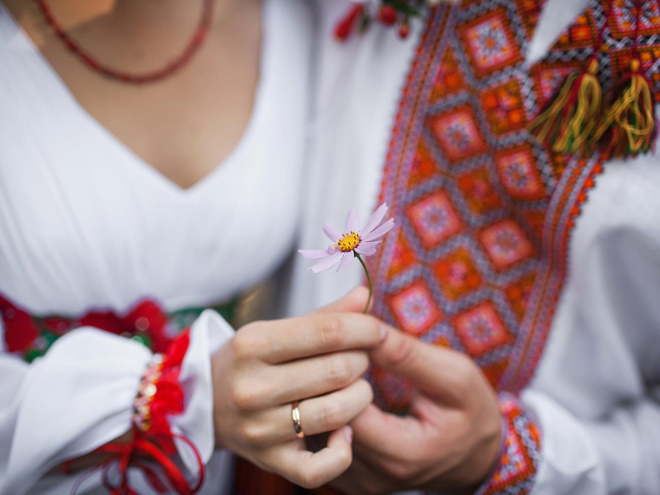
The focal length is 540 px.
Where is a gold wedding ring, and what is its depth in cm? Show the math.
Position in the image: (296, 419)
Edge pixels: (294, 402), (299, 438)
Apparent size = sqrt((299 - 294)**2 + (438 - 402)**2) = 36 px
Physical size ~ 2.0 cm
Distance from the camera = focal length * physical size / apparent size = 540 * 2.0 / 36 = 30.0 cm
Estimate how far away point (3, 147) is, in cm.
37.1
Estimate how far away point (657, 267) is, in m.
0.35
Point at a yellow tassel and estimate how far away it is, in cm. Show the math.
Position in the image: (571, 113)
Edge pixels: (553, 150), (597, 61)
Apparent size = sqrt((597 - 553)**2 + (150 - 61)**2) = 99 px
Physical size ~ 6.4 cm
Distance from the camera = focal length * physical size / apparent size = 540 * 6.4 / 99 = 34.9 cm
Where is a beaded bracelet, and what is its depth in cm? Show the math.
Position in the image: (147, 393)
Edge pixels: (138, 429), (157, 353)
Apparent size = sqrt((157 - 138)**2 + (429 - 353)**2) = 78 px
Physical size ~ 5.0 cm
Distance from the camera = focal length * physical size / apparent size = 540 * 5.0 / 78 = 34.6 cm
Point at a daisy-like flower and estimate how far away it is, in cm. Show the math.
Position in the image: (351, 242)
Edge pixels: (311, 270), (393, 218)
Apparent size = sqrt((393 - 311)**2 + (270 - 218)**2) = 97 px
Physical size ~ 4.4 cm
Distance from the camera = focal length * physical size / apparent size = 540 * 4.4 / 97 = 24.5 cm
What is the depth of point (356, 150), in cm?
43.5
